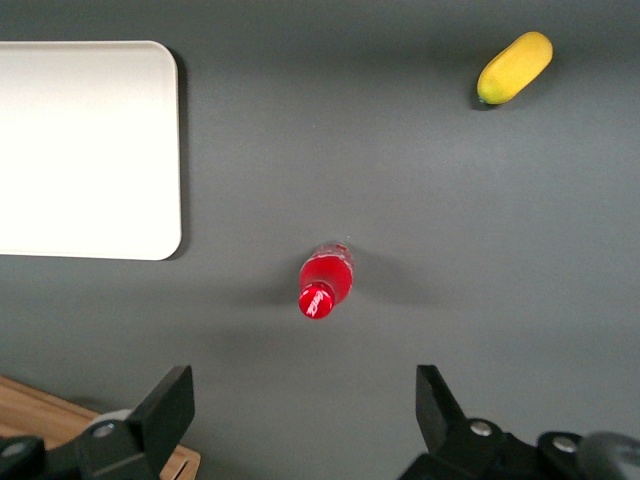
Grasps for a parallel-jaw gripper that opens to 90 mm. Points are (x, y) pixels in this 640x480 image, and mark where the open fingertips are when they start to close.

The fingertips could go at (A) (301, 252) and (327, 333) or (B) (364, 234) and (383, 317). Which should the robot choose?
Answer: A

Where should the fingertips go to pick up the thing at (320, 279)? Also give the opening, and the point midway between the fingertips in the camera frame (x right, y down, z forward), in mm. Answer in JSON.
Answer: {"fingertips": [[284, 273], [358, 298]], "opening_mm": 67, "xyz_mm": [-3, 39, 329]}

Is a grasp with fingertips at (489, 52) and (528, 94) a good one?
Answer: Yes

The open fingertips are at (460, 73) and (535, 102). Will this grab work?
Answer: Yes

